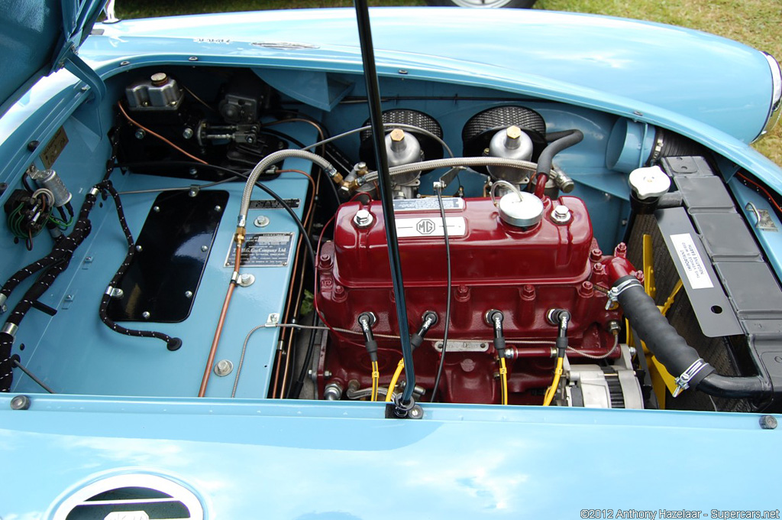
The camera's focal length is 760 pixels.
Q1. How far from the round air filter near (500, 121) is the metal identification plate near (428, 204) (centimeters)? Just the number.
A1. 34

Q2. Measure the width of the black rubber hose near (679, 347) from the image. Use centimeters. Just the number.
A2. 4

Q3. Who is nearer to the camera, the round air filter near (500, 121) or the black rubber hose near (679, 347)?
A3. black rubber hose

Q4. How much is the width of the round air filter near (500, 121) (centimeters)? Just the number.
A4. 16

